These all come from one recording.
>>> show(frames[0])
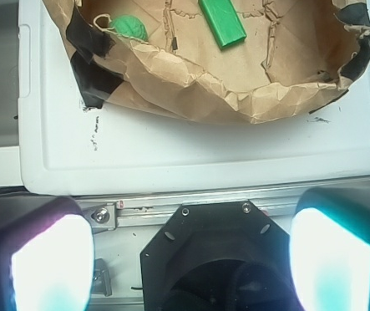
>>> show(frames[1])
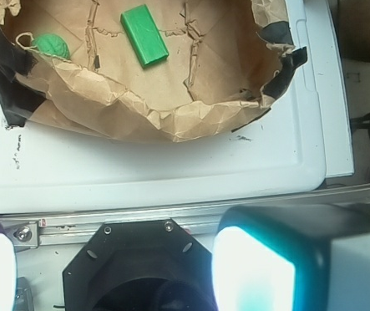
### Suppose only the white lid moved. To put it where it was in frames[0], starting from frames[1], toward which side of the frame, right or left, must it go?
Right

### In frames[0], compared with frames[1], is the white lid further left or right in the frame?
Right

